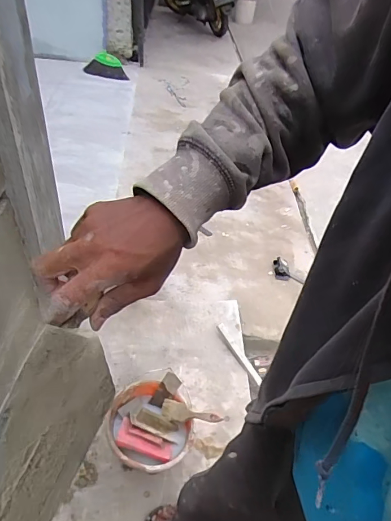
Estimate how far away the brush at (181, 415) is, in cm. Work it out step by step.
Edges: (130, 414), (223, 419)
Real span across the view ≈ 25.0 cm
Apparent span = √((223 - 130)² + (419 - 414)²) = 93 px
Focal length ≈ 410 px
Depth = focal length × real span / apparent span = 410 × 25.0 / 93 = 110.2 cm
